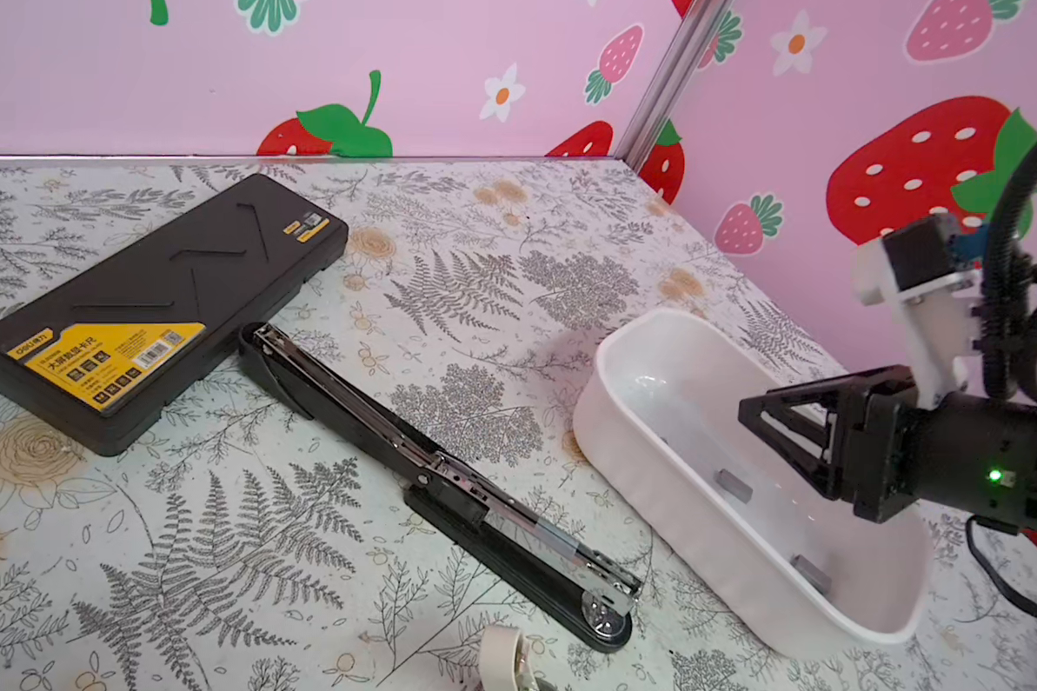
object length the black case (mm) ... 243
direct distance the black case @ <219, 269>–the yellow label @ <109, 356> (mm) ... 96
